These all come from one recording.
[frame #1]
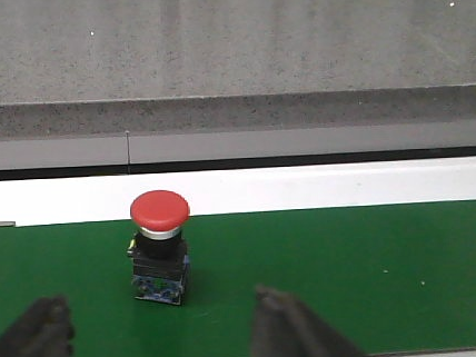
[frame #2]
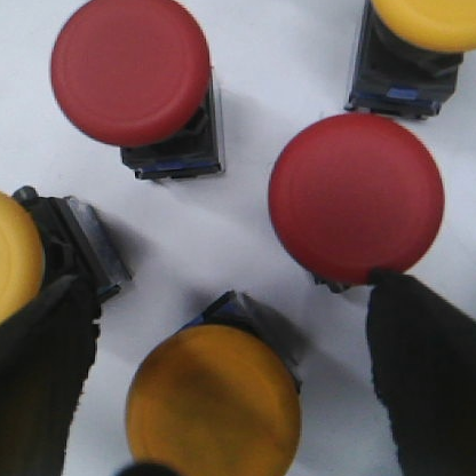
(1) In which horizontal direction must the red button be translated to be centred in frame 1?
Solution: Right.
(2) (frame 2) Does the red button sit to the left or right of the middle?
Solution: Left.
